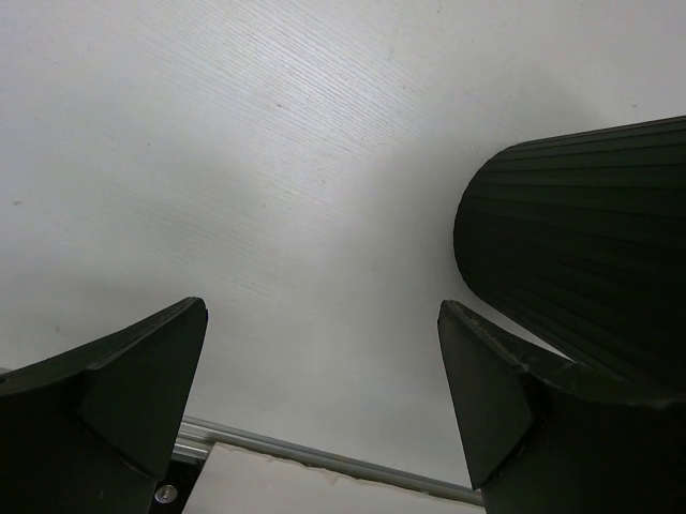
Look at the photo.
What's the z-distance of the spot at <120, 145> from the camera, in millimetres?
328 mm.
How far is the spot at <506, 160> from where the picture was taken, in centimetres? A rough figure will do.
39 cm.
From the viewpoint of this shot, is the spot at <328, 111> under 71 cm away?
Yes.
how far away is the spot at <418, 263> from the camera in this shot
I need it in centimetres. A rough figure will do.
42 cm.
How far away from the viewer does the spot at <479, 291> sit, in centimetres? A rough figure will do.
42 cm.
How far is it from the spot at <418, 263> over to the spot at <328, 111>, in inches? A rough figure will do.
7 in.
